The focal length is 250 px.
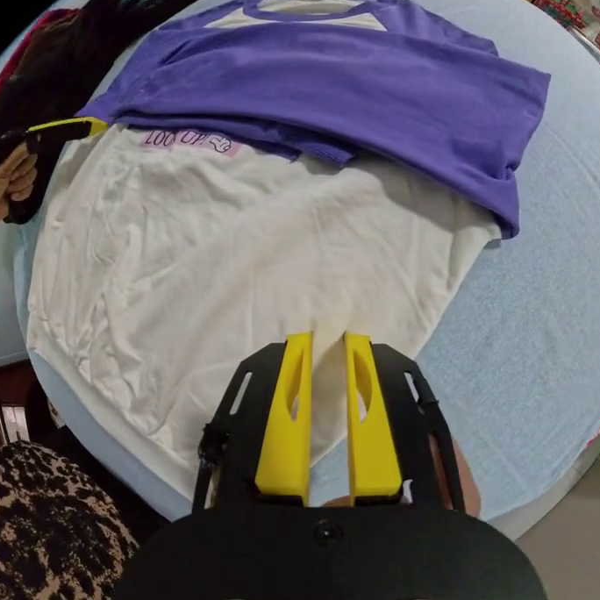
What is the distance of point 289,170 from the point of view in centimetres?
21.0

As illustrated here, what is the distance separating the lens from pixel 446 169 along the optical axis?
166mm

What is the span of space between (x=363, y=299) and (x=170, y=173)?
0.230 meters

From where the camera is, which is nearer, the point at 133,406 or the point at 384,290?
the point at 384,290

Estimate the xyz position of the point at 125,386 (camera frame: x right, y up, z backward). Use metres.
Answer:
(-0.214, -0.091, -0.241)

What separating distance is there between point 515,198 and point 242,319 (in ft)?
0.867

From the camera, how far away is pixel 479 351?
174 millimetres

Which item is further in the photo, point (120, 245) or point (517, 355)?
point (120, 245)

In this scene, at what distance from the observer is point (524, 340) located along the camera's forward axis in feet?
0.536

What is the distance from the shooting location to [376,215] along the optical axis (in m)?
0.193

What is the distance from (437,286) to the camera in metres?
0.178

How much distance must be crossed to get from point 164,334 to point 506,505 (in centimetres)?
43.7

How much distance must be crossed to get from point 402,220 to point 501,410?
0.199 meters

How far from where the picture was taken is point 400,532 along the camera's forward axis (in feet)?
0.109

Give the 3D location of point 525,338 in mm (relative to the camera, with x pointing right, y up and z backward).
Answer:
(207, -25, -163)

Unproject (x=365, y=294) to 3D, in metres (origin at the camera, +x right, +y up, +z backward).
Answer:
(0.052, 0.006, -0.193)

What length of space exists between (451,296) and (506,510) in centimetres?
27.7

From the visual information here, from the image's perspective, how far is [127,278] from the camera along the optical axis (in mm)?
239

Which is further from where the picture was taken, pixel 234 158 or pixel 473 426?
pixel 234 158

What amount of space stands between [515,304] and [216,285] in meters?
0.271

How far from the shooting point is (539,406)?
0.154m
